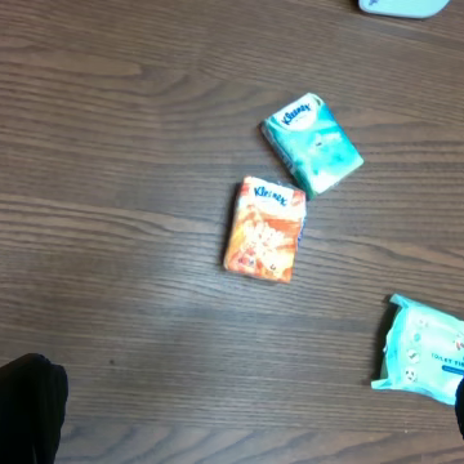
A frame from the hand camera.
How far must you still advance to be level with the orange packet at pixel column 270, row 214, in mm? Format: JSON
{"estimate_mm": 222}
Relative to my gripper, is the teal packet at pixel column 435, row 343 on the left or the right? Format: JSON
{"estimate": "right"}
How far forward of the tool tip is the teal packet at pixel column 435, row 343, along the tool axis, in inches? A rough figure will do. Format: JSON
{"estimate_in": 8}
